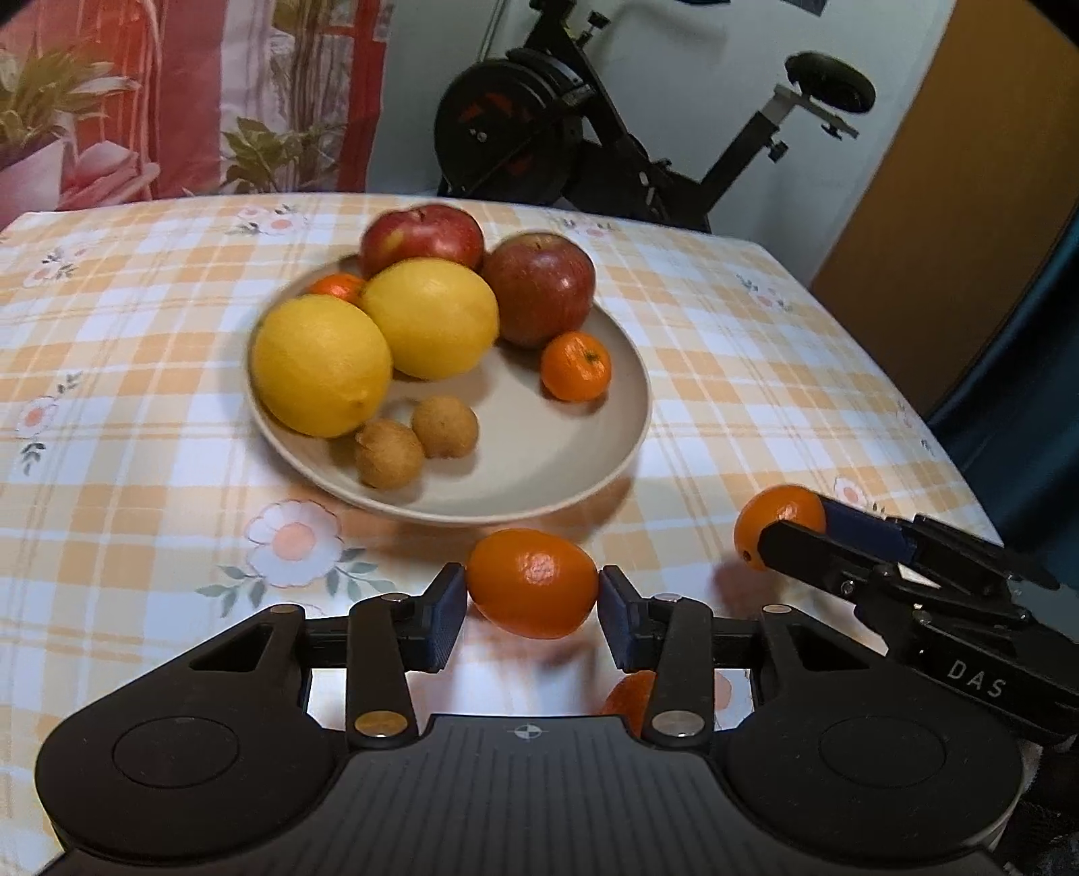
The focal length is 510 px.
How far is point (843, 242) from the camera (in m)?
0.644
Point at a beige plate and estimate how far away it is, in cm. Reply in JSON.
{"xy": [545, 454], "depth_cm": 23.4}
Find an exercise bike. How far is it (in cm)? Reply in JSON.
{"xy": [511, 116], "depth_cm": 108.6}
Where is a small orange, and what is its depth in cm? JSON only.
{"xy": [574, 363], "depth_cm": 24.1}
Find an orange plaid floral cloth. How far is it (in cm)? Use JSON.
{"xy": [148, 506], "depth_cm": 16.7}
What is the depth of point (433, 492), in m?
0.204
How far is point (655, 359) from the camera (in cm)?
31.2
